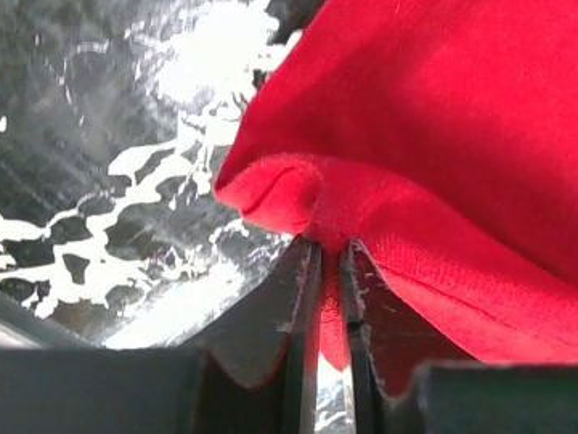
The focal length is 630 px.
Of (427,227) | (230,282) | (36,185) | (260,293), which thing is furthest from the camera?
(230,282)

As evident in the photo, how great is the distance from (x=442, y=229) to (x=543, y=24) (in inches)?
2.34

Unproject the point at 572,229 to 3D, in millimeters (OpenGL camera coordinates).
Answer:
(87, -4, -185)

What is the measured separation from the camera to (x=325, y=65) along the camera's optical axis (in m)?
0.167

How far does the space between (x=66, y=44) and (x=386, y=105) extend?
0.293ft

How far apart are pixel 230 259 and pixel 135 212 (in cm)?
3.7

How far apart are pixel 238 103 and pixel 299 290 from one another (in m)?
0.089

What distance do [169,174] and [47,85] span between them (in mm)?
44

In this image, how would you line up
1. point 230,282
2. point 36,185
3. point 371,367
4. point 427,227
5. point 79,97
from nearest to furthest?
point 371,367, point 427,227, point 79,97, point 36,185, point 230,282

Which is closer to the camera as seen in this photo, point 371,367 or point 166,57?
point 371,367

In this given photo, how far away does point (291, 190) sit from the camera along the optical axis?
0.176m

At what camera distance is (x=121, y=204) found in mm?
211

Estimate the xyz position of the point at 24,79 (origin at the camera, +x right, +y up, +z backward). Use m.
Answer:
(-0.075, 0.039, -0.181)

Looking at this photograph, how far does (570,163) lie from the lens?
173 mm

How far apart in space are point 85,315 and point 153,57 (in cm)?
11.6

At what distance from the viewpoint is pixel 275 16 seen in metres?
0.166

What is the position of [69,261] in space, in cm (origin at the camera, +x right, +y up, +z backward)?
(-7.7, -1.5, -22.8)

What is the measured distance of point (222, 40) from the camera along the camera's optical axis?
0.562 ft

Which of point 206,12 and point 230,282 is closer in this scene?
point 206,12

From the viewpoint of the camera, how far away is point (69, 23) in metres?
0.169

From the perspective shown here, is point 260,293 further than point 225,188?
No

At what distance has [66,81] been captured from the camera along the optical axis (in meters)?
0.181

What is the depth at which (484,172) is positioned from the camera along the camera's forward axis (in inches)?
6.91
